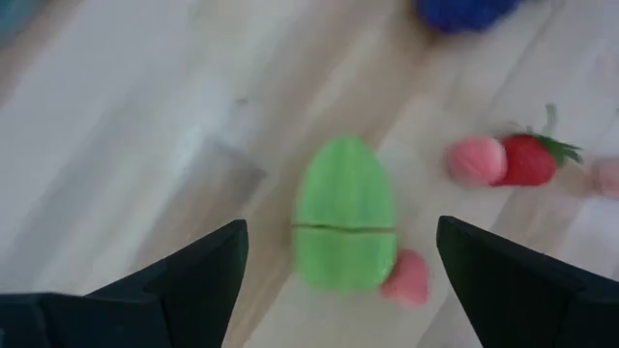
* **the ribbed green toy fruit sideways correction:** 0.4 centimetres to the right
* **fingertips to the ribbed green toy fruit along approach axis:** 3.1 centimetres
